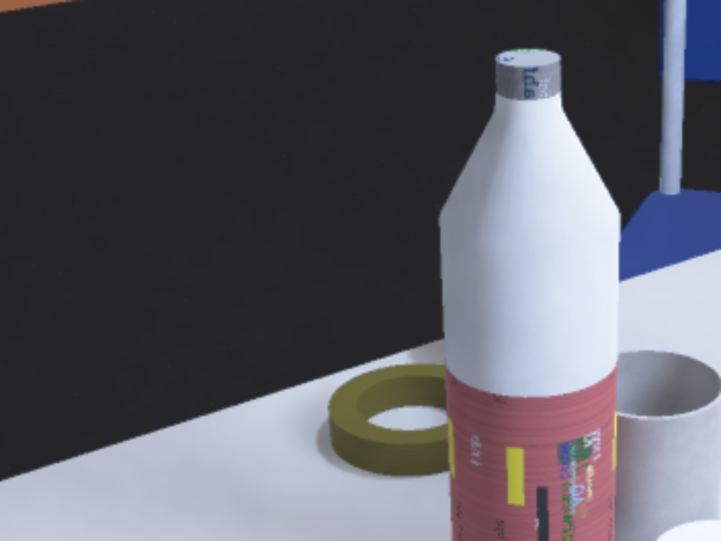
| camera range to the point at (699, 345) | 43.9 inches |
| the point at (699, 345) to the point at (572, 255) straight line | 17.4 inches |
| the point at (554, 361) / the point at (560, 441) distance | 1.8 inches |
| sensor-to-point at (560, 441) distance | 29.3 inches |
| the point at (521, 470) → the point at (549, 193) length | 5.6 inches |
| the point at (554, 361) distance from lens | 28.6 inches |
